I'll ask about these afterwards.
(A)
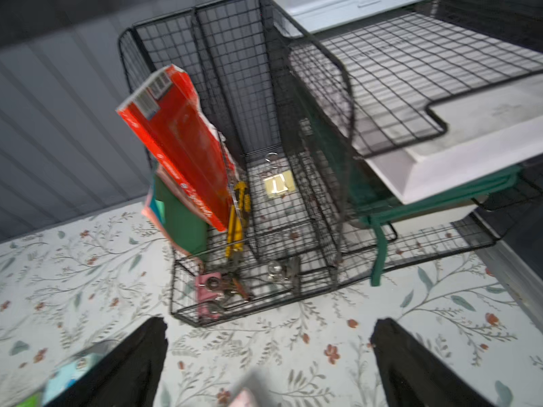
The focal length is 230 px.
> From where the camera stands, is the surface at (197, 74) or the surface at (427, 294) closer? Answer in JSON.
{"answer": "surface at (427, 294)"}
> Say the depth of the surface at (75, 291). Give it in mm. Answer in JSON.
{"answer_mm": 383}
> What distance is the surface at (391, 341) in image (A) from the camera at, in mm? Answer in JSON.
{"answer_mm": 71}
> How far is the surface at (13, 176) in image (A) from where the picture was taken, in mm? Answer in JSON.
{"answer_mm": 417}
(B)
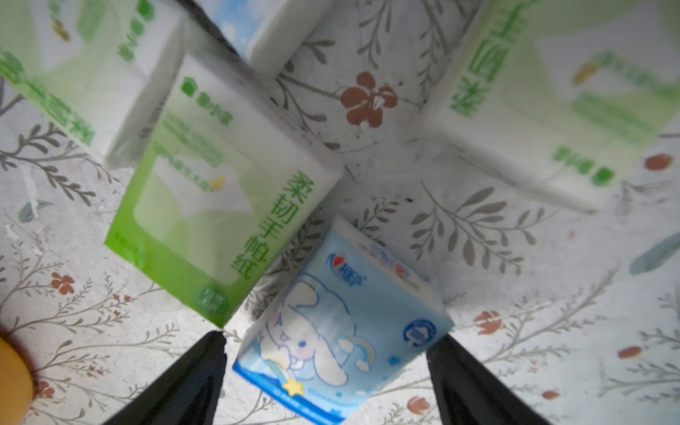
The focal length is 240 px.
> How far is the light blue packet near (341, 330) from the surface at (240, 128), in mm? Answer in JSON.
{"answer_mm": 72}
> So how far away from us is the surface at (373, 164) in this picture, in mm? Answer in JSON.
{"answer_mm": 98}
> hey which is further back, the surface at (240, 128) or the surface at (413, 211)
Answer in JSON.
{"answer": "surface at (413, 211)"}
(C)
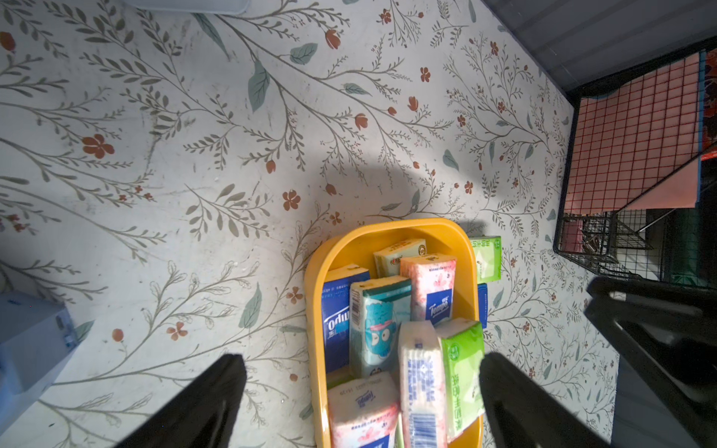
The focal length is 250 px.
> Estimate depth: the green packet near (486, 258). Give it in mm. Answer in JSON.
{"answer_mm": 301}
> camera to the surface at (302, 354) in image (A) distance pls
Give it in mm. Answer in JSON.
{"answer_mm": 275}
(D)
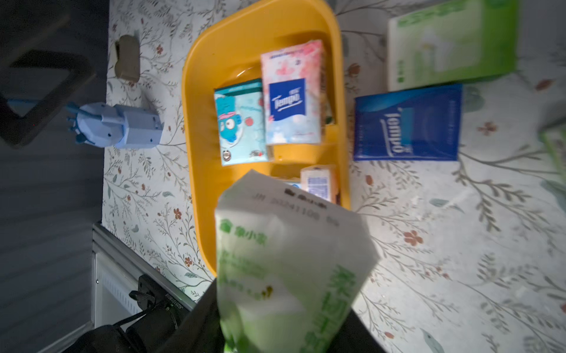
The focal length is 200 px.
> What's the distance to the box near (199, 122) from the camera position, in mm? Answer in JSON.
{"answer_mm": 221}
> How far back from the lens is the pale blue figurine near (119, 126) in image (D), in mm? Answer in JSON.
{"answer_mm": 278}
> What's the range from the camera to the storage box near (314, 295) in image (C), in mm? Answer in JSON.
{"answer_mm": 161}
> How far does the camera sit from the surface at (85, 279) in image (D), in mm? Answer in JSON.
{"answer_mm": 499}
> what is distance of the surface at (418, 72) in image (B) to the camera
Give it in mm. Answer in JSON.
{"answer_mm": 88}
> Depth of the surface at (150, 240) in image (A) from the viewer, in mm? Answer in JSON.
{"answer_mm": 422}
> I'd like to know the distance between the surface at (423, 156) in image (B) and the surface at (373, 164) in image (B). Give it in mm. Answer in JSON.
{"answer_mm": 20}
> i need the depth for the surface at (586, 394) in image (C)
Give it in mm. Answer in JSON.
{"answer_mm": 492}
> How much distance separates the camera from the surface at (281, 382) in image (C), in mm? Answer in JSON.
{"answer_mm": 215}
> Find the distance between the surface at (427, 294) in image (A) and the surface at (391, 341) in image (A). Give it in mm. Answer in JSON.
{"answer_mm": 276}
